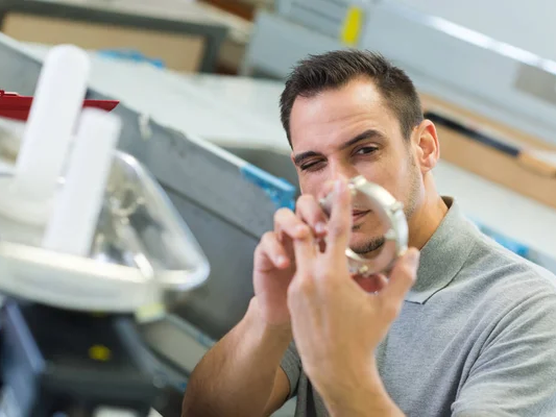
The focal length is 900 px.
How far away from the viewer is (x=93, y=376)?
0.71m

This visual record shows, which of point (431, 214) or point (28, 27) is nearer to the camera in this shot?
point (431, 214)

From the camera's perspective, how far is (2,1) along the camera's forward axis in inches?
124

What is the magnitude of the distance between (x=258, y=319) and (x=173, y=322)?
28.0 inches

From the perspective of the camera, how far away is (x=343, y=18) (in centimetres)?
323

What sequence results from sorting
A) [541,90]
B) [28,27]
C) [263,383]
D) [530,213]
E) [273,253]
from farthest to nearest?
[28,27] → [541,90] → [530,213] → [263,383] → [273,253]

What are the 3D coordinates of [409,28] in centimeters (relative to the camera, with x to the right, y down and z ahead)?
(44, -60, 300)

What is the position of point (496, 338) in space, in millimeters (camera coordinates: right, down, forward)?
(280, 167, 1148)

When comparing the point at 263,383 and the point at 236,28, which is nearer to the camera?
the point at 263,383

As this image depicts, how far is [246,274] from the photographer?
175cm

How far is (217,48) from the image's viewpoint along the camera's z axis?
3.76 metres

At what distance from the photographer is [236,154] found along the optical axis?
7.29ft

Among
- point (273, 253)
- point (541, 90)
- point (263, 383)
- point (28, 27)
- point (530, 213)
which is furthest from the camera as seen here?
point (28, 27)

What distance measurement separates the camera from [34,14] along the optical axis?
324cm

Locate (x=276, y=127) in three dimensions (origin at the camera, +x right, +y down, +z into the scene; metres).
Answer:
(0.00, -0.22, 2.39)

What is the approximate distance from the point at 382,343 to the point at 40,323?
2.06 ft

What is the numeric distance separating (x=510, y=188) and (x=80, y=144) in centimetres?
189

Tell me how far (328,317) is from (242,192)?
0.89 meters

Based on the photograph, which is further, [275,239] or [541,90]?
[541,90]

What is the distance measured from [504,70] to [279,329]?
181cm

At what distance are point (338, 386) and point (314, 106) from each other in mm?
525

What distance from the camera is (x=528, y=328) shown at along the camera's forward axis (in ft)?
3.68

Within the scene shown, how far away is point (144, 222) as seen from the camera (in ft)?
2.98
